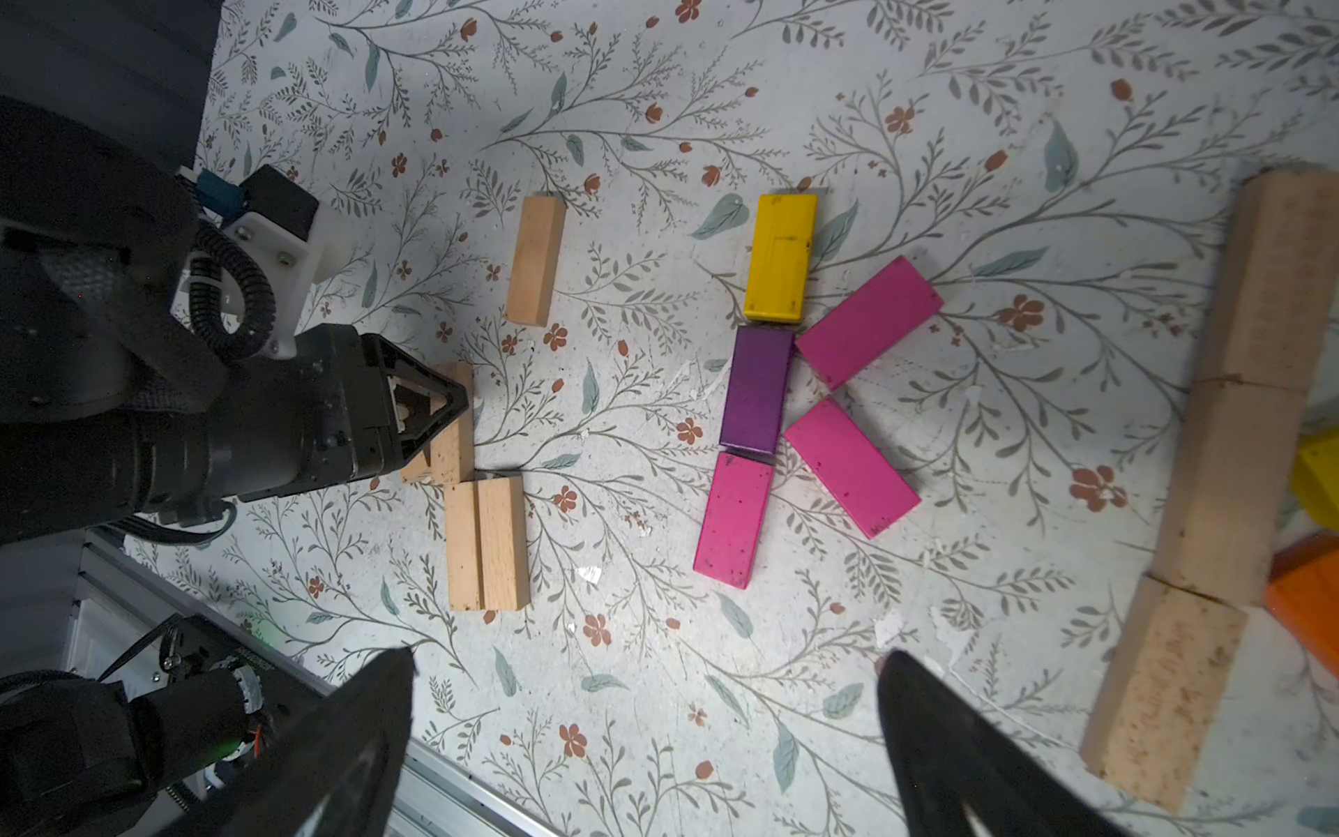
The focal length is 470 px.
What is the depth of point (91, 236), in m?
0.12
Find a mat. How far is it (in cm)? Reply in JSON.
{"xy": [651, 108], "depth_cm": 28.8}
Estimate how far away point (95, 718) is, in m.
0.29
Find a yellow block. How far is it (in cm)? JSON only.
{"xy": [780, 256], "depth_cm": 23.9}
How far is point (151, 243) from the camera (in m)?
0.13
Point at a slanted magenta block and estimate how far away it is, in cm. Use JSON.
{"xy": [871, 322], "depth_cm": 22.3}
